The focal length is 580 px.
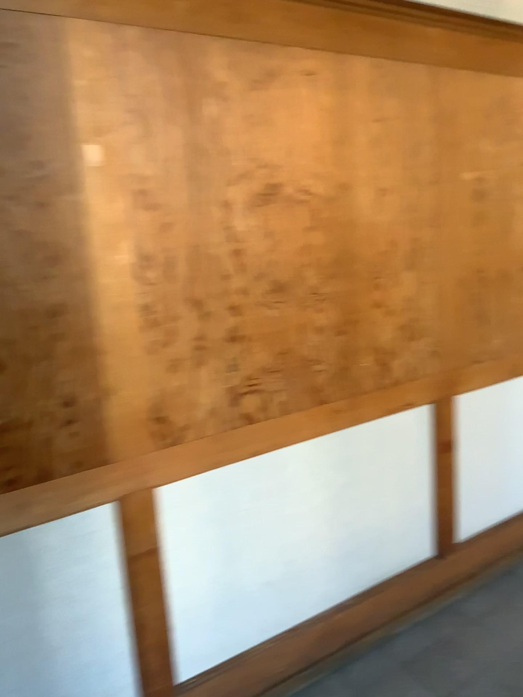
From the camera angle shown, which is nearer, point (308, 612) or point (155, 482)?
point (155, 482)

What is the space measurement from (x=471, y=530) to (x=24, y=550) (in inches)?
73.8

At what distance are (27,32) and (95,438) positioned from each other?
3.22 ft

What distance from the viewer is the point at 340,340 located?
195cm

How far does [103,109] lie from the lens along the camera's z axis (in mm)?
1432

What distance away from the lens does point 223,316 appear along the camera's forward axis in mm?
1695

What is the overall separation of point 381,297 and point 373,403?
380 mm

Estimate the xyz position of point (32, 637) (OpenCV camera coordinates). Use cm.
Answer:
(-60, 78, 153)

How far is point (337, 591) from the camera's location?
6.97 feet

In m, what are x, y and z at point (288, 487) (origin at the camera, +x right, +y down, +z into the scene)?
(0.10, 0.49, 1.94)

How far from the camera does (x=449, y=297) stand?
2227 mm

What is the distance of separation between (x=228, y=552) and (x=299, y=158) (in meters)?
1.25

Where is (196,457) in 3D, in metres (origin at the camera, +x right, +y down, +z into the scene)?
(-0.19, 0.34, 1.71)

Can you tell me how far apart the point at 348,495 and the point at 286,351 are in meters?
0.64

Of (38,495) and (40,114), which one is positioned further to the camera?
(38,495)

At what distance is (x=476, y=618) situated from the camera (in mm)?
2291

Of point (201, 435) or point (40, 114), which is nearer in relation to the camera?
point (40, 114)

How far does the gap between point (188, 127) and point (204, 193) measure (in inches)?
6.9

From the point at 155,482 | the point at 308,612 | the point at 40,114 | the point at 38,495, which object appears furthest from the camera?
the point at 308,612

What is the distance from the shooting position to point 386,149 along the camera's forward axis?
196cm

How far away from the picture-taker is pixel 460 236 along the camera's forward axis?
2221 mm

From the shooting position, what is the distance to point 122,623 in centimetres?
165

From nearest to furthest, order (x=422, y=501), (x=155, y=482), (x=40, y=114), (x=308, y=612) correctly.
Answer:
(x=40, y=114)
(x=155, y=482)
(x=308, y=612)
(x=422, y=501)
